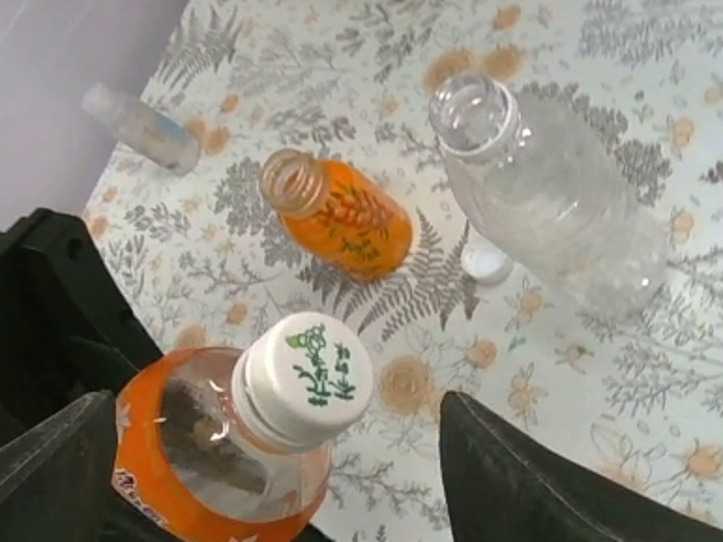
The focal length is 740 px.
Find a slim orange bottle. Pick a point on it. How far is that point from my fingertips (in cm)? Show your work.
Where the fingertips would meet: pixel (276, 412), depth ≈ 14.9 cm
Slim orange bottle: pixel (334, 210), depth ≈ 46.5 cm
Ahead = object depth − fingertip depth = 46.5 − 14.9 = 31.6 cm
Right of the fingertips ≈ 3.3 cm
Down from the fingertips ≈ -8.6 cm
Distance = √(ahead² + right² + down²) = √(31.6² + 3.3² + (-8.6)²) = 32.9 cm
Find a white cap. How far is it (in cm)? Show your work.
Location: (306, 376)
Edge pixels: (246, 427), (358, 339)
Apparent size = √((358 − 246)² + (427 − 339)²) = 142 px
Real size ≈ 3.5 cm
Distance from the camera = focal length × real size / apparent size = 740 × 3.5 / 142 = 18.2 cm
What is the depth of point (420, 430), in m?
0.475
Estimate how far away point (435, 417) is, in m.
0.471
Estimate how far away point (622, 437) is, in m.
0.398
